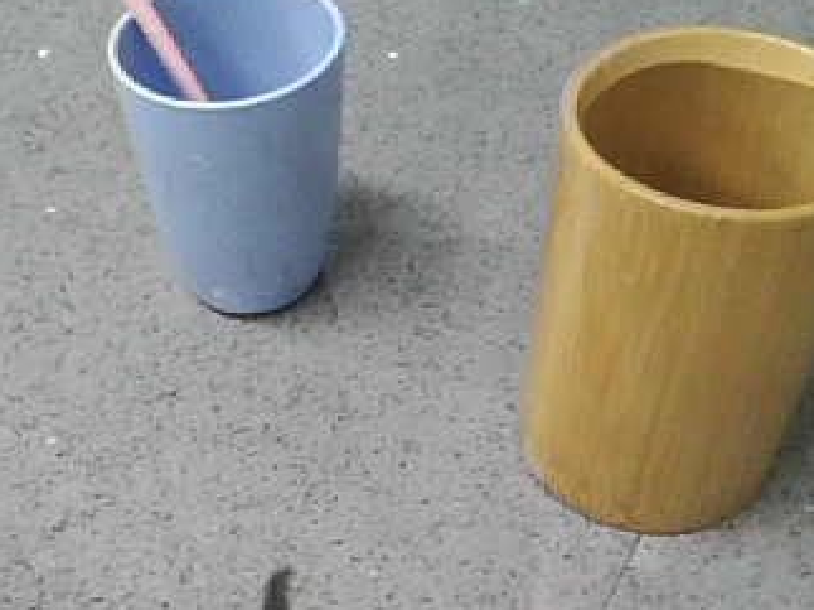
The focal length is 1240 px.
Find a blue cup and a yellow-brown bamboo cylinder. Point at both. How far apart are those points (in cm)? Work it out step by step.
Blue cup: pixel (240, 167), depth ≈ 40.4 cm
Yellow-brown bamboo cylinder: pixel (727, 155), depth ≈ 36.4 cm
Difference across the image ≈ 14.1 cm
Depth difference = 40.4 − 36.4 = 4.0 cm
Straight-line distance = √(difference across the image² + depth difference²) = √(14.1² + 4.0²) = 14.7 cm
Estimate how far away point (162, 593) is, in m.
0.394
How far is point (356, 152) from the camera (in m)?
0.535
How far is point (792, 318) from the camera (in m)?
0.320
